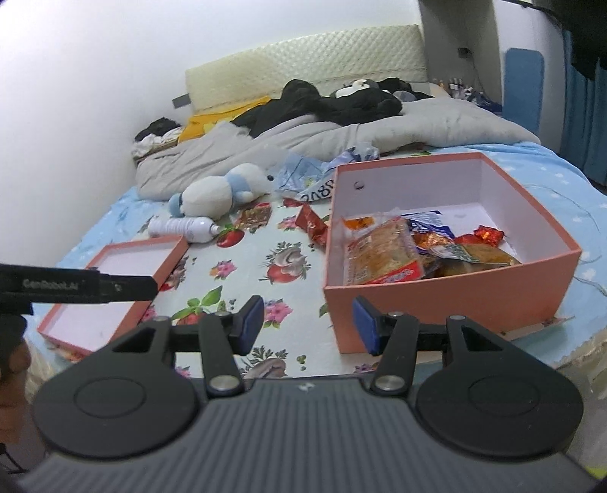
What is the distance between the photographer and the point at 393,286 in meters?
0.249

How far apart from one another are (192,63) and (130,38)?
701 mm

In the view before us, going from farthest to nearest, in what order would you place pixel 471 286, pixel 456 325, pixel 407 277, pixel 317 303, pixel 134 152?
pixel 134 152
pixel 317 303
pixel 407 277
pixel 471 286
pixel 456 325

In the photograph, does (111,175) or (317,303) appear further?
(111,175)

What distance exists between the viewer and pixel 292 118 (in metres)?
1.017

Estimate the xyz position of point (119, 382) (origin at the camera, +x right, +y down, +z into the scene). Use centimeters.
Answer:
(-4.4, 3.4, 4.8)

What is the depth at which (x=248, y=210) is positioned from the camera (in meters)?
0.692

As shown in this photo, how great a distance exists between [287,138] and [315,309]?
61.8cm

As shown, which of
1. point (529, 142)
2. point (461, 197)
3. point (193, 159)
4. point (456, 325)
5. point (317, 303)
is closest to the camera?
point (456, 325)

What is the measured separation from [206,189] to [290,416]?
0.651 metres

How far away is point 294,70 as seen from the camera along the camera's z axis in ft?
5.885

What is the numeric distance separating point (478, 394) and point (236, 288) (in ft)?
1.517

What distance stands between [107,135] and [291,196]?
171.5cm

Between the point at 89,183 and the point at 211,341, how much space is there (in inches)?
74.78

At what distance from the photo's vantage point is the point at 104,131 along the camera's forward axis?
4.874 feet

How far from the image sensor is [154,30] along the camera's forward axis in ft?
5.257

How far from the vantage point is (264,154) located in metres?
0.727

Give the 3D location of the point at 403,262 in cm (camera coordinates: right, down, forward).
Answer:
(11.9, 3.5, 34.0)

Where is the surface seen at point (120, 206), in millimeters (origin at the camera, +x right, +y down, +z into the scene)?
(-808, -124, 1017)

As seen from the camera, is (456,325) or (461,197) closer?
(456,325)

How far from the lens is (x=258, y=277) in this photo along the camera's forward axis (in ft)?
1.608

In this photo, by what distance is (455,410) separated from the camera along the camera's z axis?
0.043 metres

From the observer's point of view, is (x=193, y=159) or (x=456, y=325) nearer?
(x=456, y=325)
